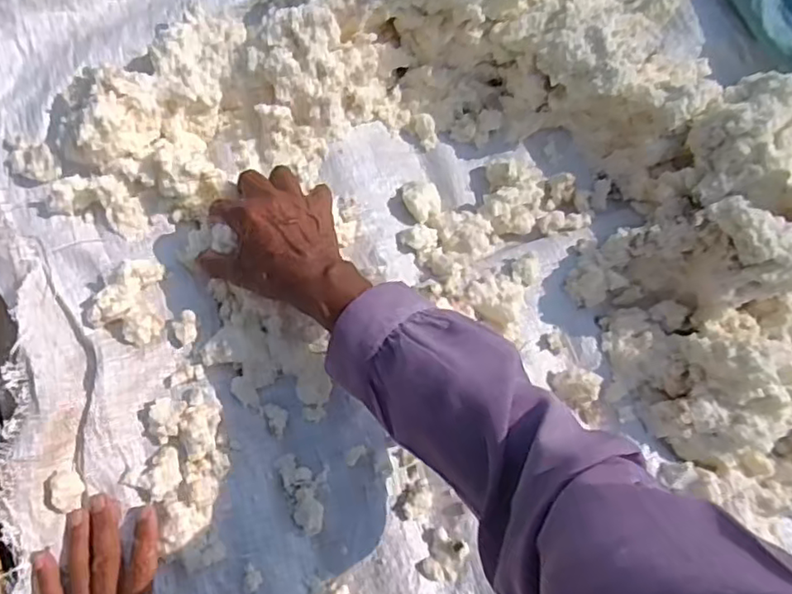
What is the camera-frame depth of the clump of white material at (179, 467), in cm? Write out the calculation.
Edge pixels: (193, 364), (185, 568)
Physical size across the line of sight ~ 16.9 cm
Size in pixels = sqrt((193 - 185)**2 + (568 - 364)**2) = 204 px
Focal length ~ 620 px
Depth = focal length * physical size / size in pixels = 620 * 16.9 / 204 = 51.4 cm
